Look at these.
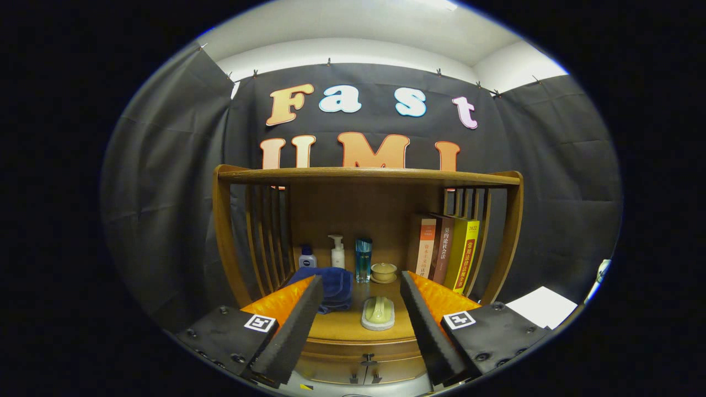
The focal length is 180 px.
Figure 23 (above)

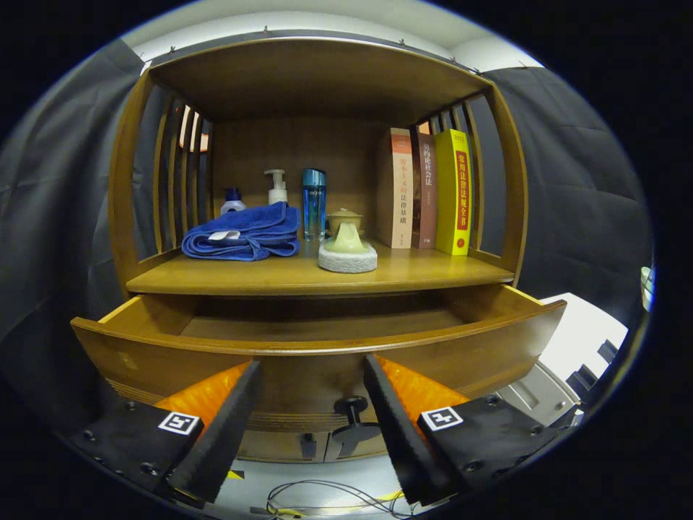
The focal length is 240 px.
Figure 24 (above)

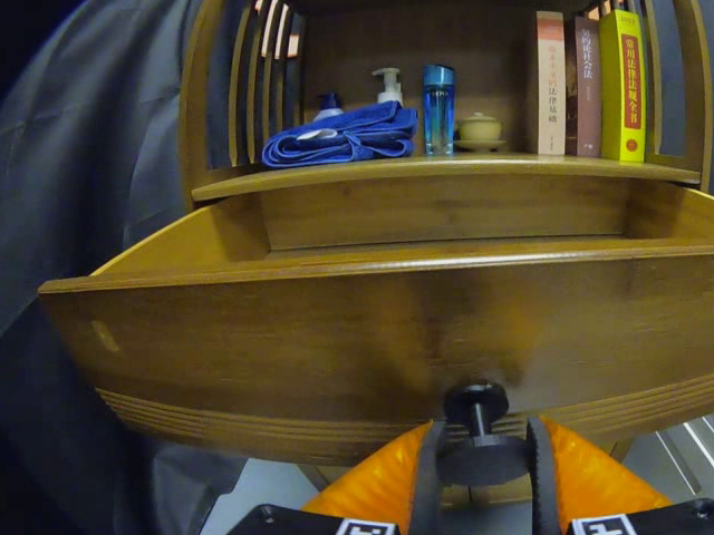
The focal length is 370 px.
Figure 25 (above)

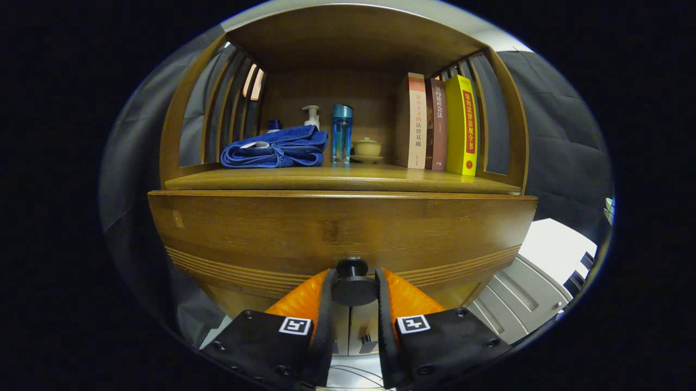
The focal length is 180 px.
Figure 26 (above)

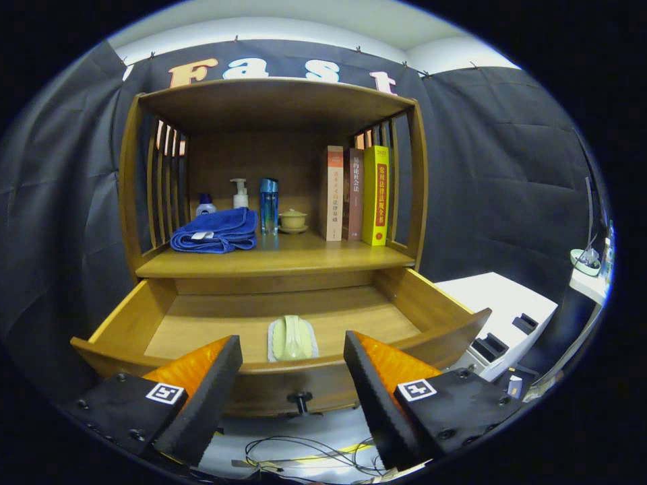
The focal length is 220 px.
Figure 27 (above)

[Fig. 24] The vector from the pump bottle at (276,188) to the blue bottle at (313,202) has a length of 3.8 in.
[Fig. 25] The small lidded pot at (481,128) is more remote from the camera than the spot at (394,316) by 15.5 in.
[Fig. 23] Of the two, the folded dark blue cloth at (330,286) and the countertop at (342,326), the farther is the folded dark blue cloth.
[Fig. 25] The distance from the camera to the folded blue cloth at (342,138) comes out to 16.4 in.
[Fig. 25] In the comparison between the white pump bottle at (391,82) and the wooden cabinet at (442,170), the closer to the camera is the wooden cabinet.
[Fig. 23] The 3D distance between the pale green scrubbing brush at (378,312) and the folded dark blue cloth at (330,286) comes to 6.0 in.
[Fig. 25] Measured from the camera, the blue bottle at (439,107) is 21.9 in away.
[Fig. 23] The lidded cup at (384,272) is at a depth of 21.2 in.
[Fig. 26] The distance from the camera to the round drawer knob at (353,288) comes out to 4.5 in.
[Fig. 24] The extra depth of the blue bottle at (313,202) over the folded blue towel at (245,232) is 7.1 in.
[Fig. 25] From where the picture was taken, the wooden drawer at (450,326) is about 5.2 in away.
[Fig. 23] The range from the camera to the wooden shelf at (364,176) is 9.8 in.
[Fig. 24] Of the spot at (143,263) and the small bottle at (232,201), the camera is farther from the small bottle at (232,201).
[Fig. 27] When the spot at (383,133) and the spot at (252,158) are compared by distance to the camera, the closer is the spot at (383,133).
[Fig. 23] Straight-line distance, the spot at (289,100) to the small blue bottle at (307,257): 39.5 in.
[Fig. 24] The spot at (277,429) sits 6.1 in from the camera.
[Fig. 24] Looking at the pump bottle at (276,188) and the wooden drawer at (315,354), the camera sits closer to the wooden drawer.
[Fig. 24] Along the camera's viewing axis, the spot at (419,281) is 10.6 in out.
